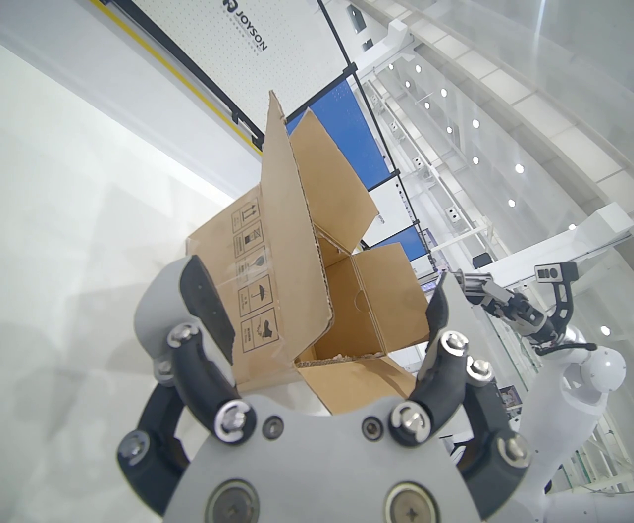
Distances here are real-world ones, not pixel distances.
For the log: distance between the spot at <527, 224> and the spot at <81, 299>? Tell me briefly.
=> approx 737 cm
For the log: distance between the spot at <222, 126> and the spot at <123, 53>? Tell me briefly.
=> approx 78 cm
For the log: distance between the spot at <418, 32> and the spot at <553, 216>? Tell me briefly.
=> approx 538 cm
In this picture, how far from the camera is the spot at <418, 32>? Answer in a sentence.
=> It's roughly 548 cm from the lens.
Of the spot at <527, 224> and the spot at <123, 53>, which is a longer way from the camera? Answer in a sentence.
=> The spot at <527, 224> is more distant.
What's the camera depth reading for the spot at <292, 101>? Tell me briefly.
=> 218 cm from the camera.
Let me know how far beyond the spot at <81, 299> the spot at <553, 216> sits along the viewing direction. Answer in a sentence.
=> The spot at <553, 216> is 438 cm farther back.
